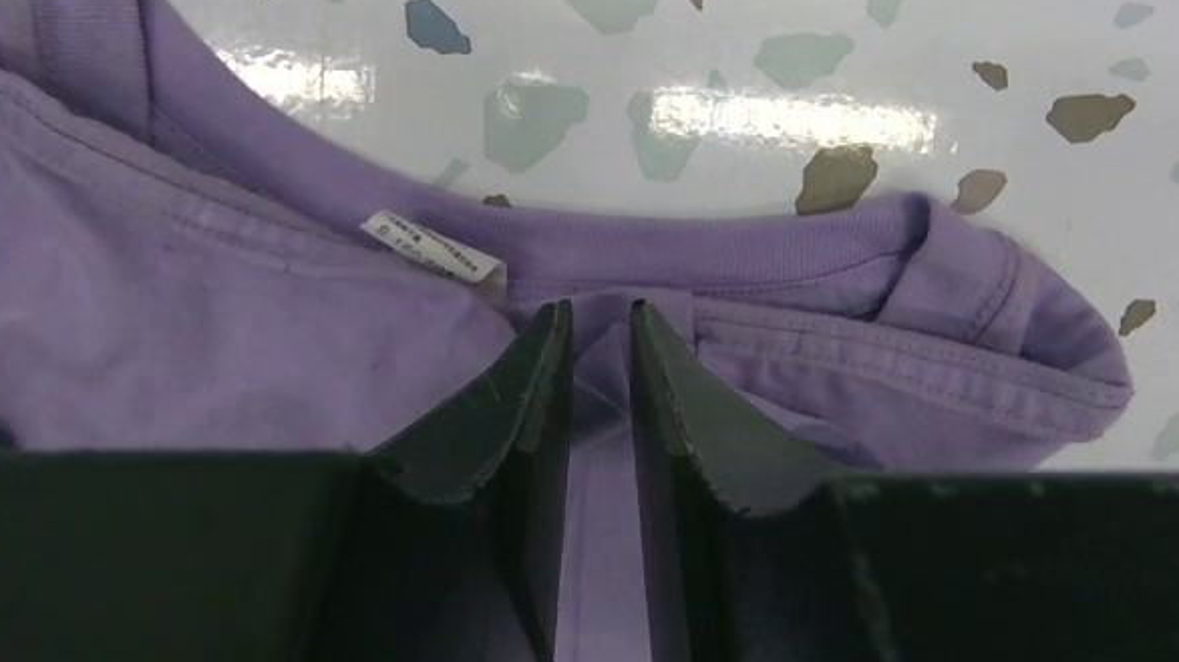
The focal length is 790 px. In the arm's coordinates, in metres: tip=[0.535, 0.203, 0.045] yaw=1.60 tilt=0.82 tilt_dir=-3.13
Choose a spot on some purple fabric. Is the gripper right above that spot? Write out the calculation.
Purple fabric: pixel (180, 286)
Going straight down, the gripper lands at: (596, 303)
Gap right in the image ≈ -0.091 m
Gap up in the image ≈ 0.004 m
Image right, in the arm's axes = (cos(yaw), sin(yaw)) = (cos(1.60), sin(1.60)) = (-0.029, 1.000)
Image up, in the arm's axes = (-sin(yaw), cos(yaw)) = (-1.000, -0.029)
Move = gap right * image right + gap up * image up = -0.091 * (-0.029, 1.000) + 0.004 * (-1.000, -0.029) = (-0.001, -0.091) m
New position = tip + move = (0.535, 0.203) + (-0.001, -0.091) = (0.534, 0.112) m
Length of the move = sqrt((-0.001)^2 + (-0.091)^2) = 0.091 m
Lined up (within 0.02 m)? 0.091 >= 0.02, so no
